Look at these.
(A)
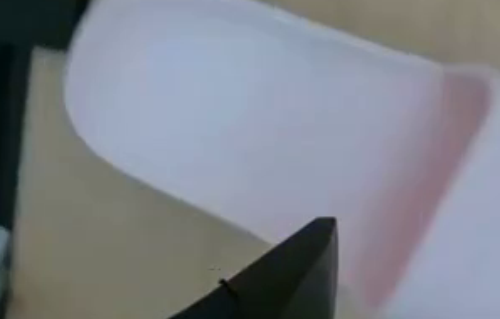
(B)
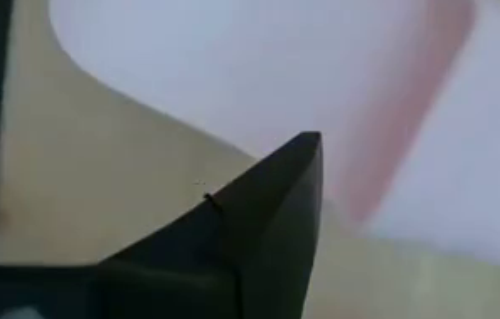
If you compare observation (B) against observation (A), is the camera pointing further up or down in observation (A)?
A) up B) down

A) up

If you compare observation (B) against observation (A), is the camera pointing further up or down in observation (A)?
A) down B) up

B) up

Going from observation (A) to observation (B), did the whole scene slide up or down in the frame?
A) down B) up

B) up

